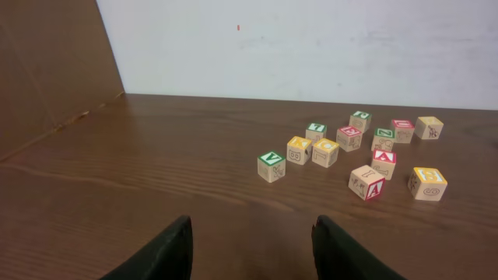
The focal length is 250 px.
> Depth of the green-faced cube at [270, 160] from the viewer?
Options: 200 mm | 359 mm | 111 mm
359 mm
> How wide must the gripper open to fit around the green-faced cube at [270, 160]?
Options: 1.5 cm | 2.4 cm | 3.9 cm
3.9 cm
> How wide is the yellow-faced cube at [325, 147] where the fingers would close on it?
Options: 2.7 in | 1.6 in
1.6 in
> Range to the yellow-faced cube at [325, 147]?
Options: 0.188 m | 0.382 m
0.382 m
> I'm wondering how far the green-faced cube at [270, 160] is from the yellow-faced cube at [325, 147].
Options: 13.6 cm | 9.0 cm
9.0 cm
